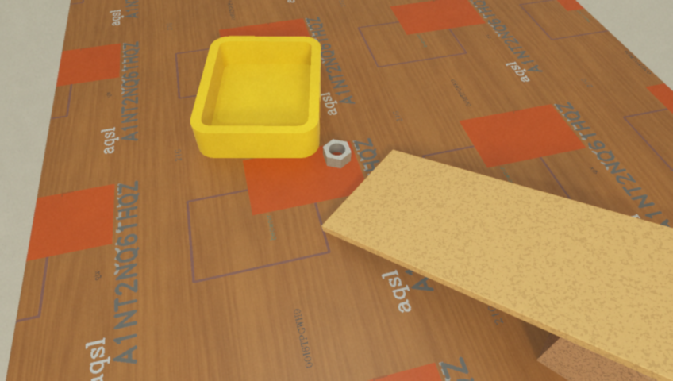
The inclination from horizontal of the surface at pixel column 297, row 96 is 0°.
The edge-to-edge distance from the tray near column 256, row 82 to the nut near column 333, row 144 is 0.3 in.
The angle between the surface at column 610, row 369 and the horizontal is 90°.
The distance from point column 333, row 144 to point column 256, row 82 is 4.2 in.
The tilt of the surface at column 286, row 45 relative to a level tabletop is 88°.
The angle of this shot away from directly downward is 38°.
